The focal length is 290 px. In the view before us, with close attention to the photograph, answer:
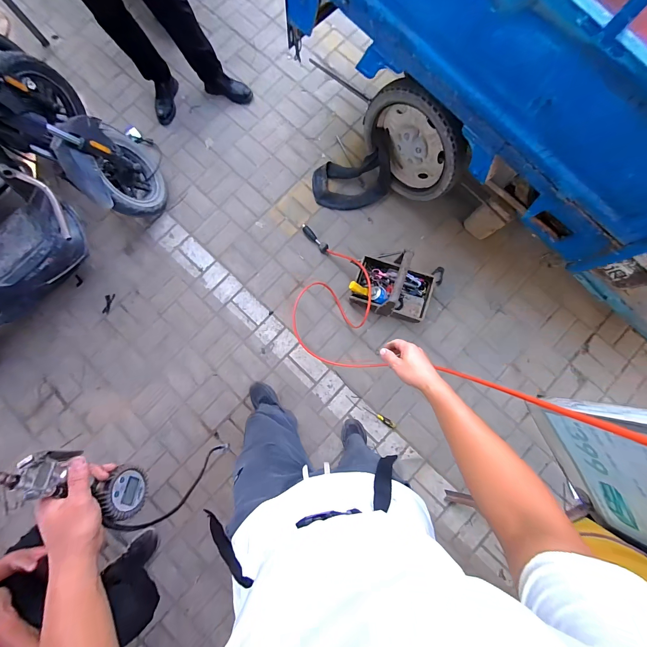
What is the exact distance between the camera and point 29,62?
1.235 m

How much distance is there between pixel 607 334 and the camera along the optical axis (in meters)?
1.298

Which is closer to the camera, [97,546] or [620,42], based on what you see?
[97,546]

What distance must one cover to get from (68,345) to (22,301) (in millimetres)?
246

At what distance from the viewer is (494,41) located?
68.8 cm

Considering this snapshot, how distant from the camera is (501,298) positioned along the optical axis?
4.451ft

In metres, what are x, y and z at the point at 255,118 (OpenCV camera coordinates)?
(-0.358, -1.074, 1.498)

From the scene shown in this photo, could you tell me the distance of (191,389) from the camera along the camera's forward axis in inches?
52.65

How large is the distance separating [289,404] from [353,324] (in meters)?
0.478

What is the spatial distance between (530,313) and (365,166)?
1.028 m

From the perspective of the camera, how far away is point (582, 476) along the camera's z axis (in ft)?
2.953

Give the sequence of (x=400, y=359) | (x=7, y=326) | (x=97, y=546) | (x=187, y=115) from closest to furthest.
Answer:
(x=97, y=546) → (x=400, y=359) → (x=7, y=326) → (x=187, y=115)

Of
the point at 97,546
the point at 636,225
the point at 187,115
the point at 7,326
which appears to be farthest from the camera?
the point at 187,115

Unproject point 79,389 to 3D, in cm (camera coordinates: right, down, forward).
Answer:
(-111.2, 30.1, 130.6)

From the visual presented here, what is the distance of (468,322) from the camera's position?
136.9cm

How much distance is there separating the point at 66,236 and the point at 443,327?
162.6 cm

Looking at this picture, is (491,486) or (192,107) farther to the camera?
(192,107)

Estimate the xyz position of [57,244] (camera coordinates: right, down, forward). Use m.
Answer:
(-1.057, -0.315, 1.136)

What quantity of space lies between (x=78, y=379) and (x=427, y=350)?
1.616 meters

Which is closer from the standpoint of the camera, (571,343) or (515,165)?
(515,165)

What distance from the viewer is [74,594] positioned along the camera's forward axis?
1.064 feet

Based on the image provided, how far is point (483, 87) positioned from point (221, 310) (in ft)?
4.069

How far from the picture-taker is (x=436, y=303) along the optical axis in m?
1.373
